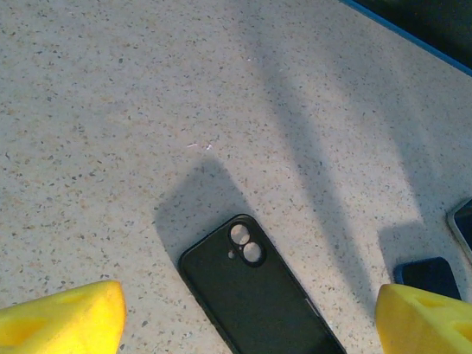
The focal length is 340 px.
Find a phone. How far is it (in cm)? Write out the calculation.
Pixel: (236, 273)
Edge pixels: (225, 341), (302, 288)
Size in pixels = sqrt((302 - 225)^2 + (341 - 288)^2) = 93 px
Real size: about 7.6 cm
Depth = focal length * real size / size in pixels = 340 * 7.6 / 93 = 27.8 cm
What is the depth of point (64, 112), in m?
0.260
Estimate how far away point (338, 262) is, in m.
0.306
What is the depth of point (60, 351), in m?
0.065
